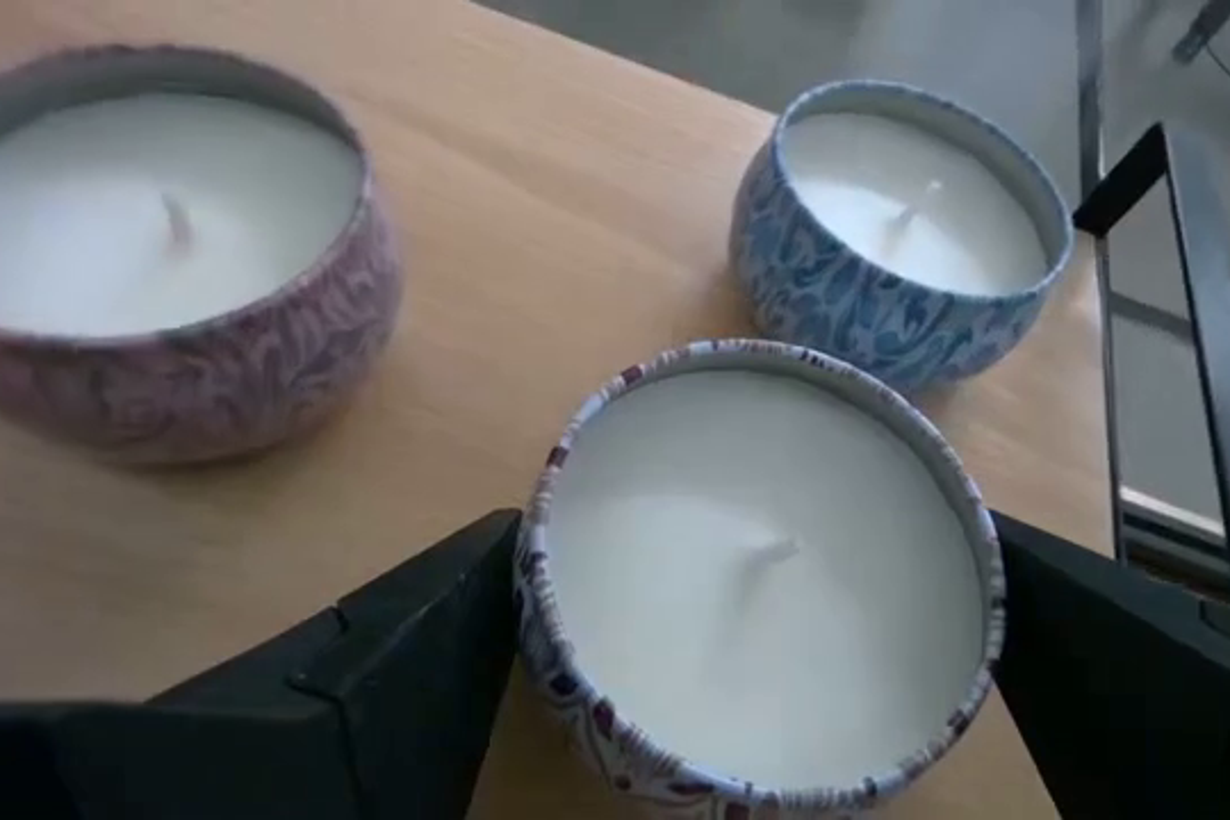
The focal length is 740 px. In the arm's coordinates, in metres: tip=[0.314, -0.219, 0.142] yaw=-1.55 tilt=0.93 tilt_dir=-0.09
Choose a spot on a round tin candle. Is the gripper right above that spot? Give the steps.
Round tin candle: pixel (757, 568)
Where the gripper would land: (758, 537)
Error right in the image: about -0.003 m
Error up in the image: about -0.010 m
Image right, in the arm's axes = (cos(yaw), sin(yaw)) = (cos(-1.55), sin(-1.55)) = (0.021, -1.000)
Image up, in the arm's axes = (-sin(yaw), cos(yaw)) = (1.000, 0.021)
Move = error right * image right + error up * image up = -0.003 * (0.021, -1.000) + (-0.010) * (1.000, 0.021) = (-0.010, 0.003) m
New position = tip + move = (0.314, -0.219) + (-0.010, 0.003) = (0.304, -0.216) m
Distance to move = sqrt((-0.010)^2 + 0.003^2) = 0.010 m
Lined up (within 0.02 m)? 0.010 < 0.02, so yes
